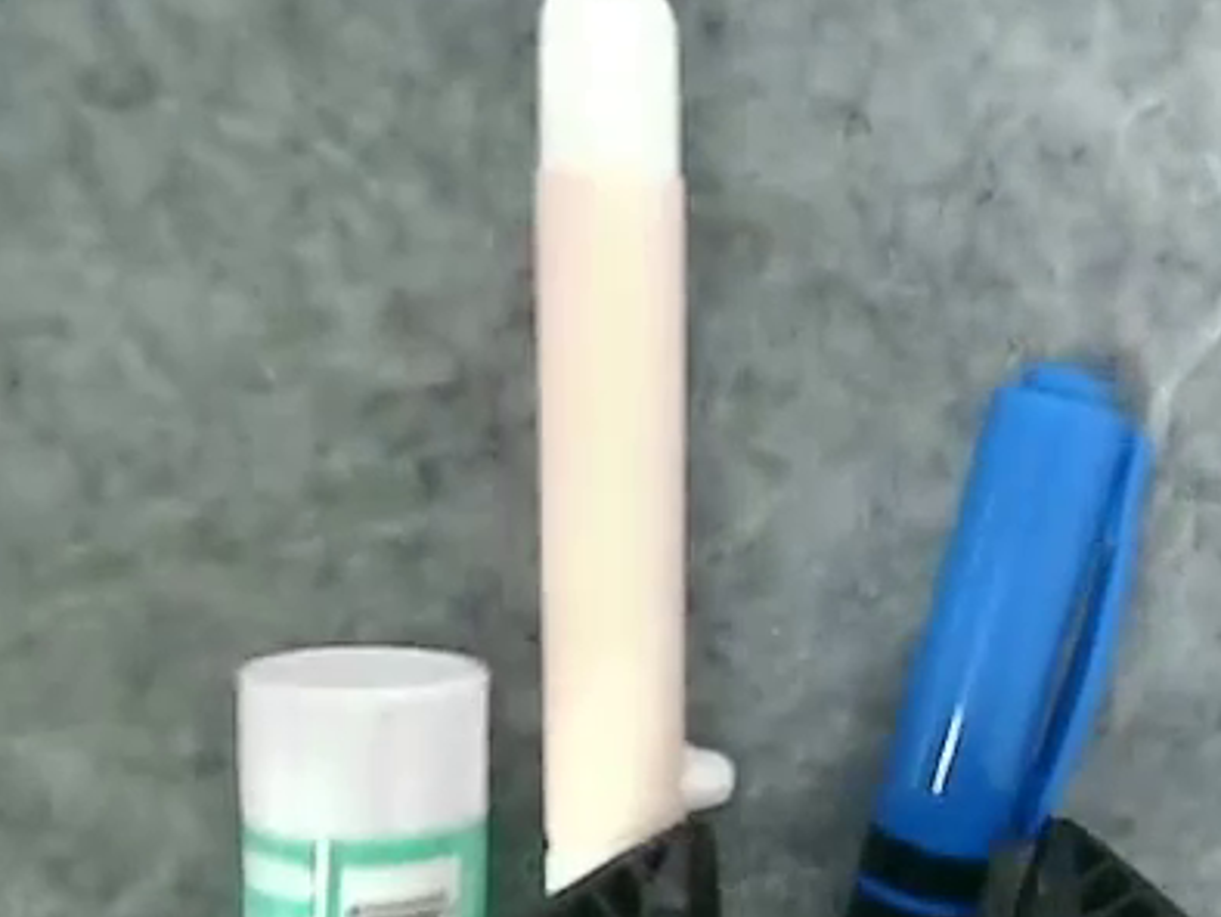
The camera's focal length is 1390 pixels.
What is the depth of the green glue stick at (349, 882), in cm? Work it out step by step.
Physical size ≈ 1.9 cm
Edge pixels: (243, 885), (488, 880)
Size in pixels = √((488 − 243)² + (885 − 880)²) = 245 px
Depth = focal length × physical size / size in pixels = 1390 × 1.9 / 245 = 10.8 cm
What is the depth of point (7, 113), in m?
0.12
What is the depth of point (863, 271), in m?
0.12
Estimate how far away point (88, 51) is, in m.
0.12
